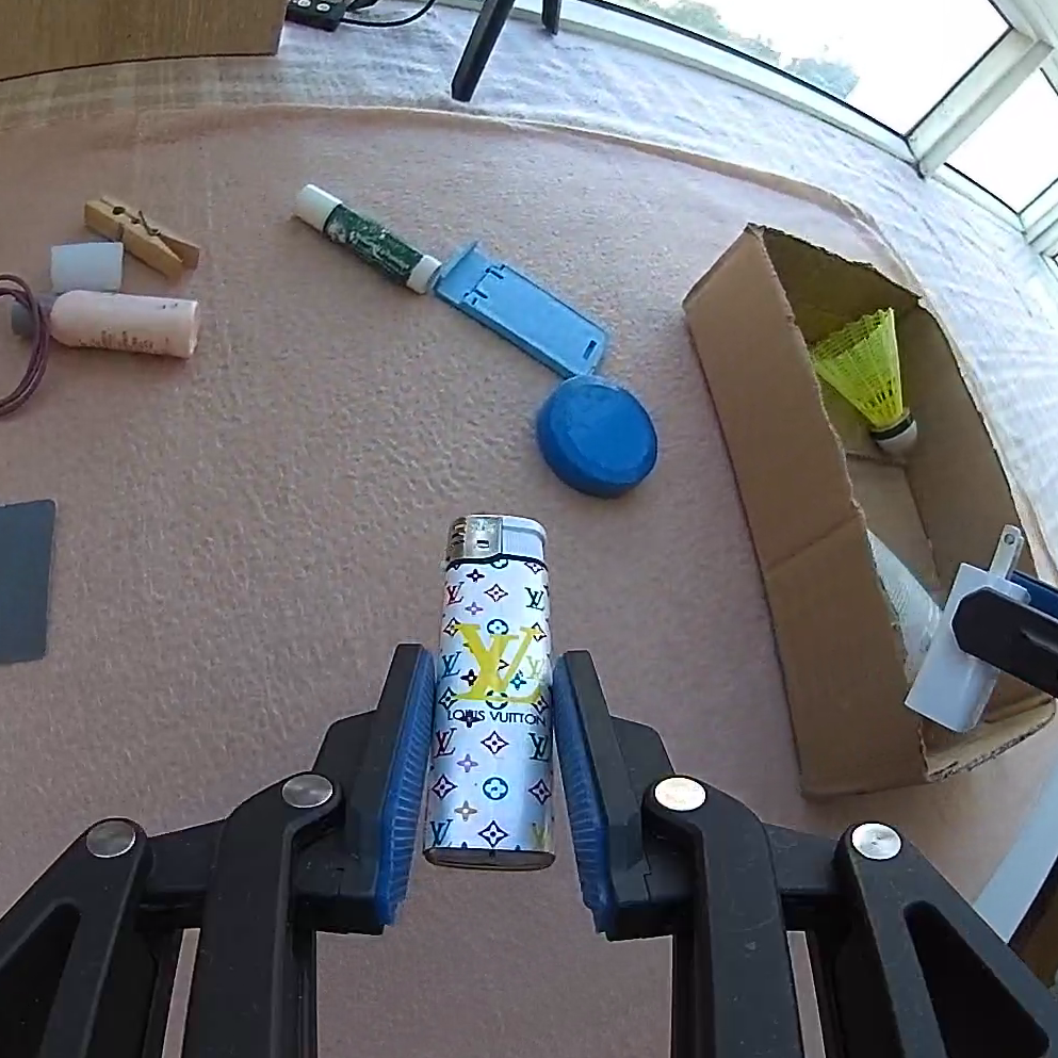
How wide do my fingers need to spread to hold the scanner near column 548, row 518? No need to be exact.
Not found
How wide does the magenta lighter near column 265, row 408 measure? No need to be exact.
Can't see any magenta lighter
